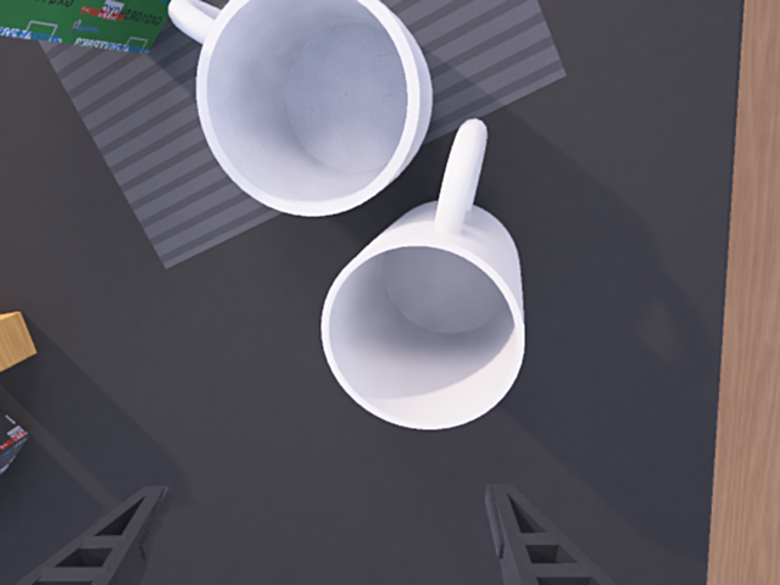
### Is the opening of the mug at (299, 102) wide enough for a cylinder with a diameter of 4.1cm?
Yes.

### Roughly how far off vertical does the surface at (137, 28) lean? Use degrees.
0 degrees.

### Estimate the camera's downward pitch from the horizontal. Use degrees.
69 degrees.

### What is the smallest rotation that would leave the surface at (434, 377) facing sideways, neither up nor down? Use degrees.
1 degree.

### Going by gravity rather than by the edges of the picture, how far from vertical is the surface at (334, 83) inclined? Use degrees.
90 degrees.

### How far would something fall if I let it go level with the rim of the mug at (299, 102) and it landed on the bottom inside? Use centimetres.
6.7cm.

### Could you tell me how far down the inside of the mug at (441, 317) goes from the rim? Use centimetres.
8.8cm.

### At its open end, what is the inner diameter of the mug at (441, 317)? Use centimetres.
6.7cm.

